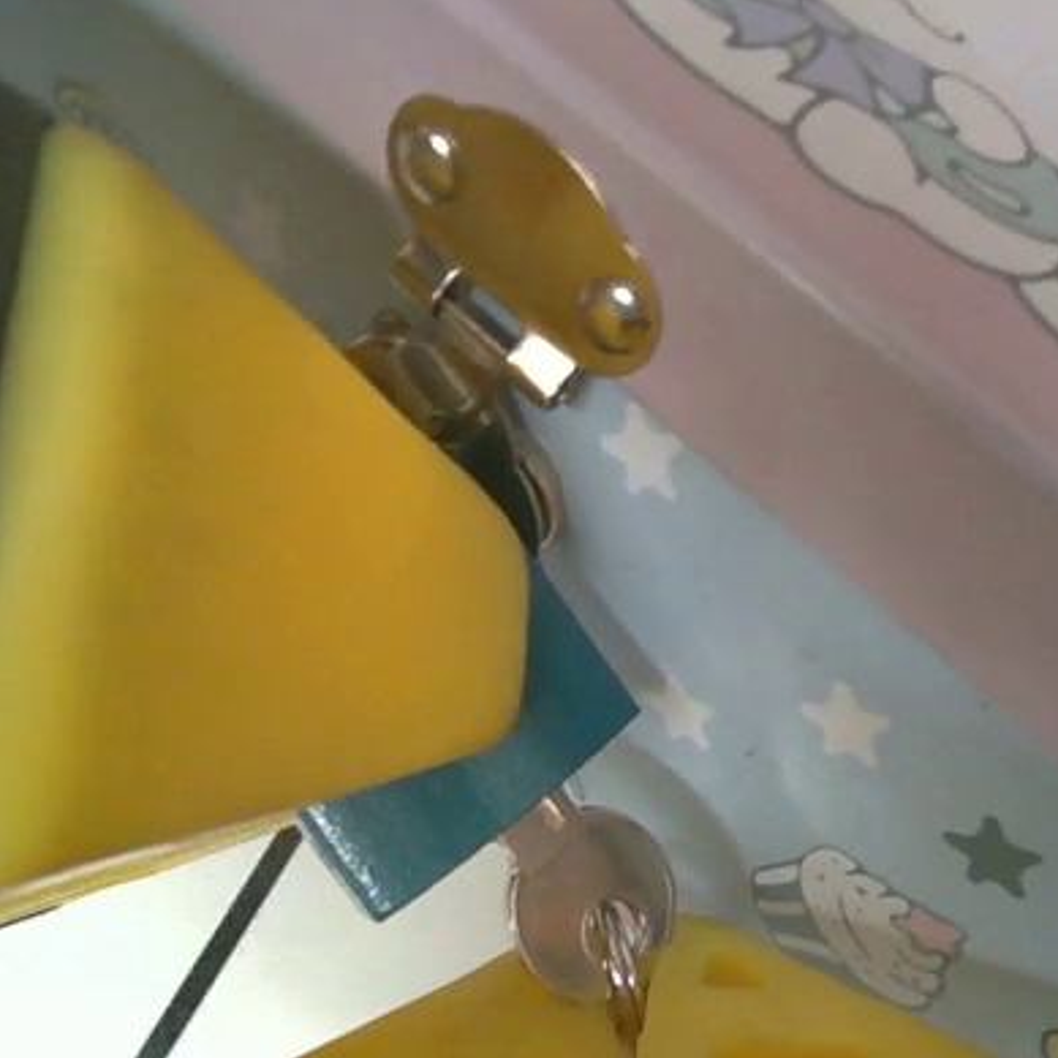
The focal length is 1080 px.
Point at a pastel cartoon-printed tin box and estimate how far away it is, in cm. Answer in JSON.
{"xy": [1051, 635], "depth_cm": 6.3}
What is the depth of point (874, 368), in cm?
6.1
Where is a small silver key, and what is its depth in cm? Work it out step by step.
Location: (591, 866)
Edge pixels: (520, 954), (643, 831)
Size in pixels = √((643 - 520)² + (954 - 831)²) = 174 px
Actual size ≈ 1.3 cm
Distance from the camera = focal length × actual size / size in pixels = 1080 × 1.3 / 174 = 8.1 cm
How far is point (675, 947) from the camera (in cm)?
8.5
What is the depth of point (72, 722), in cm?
4.4
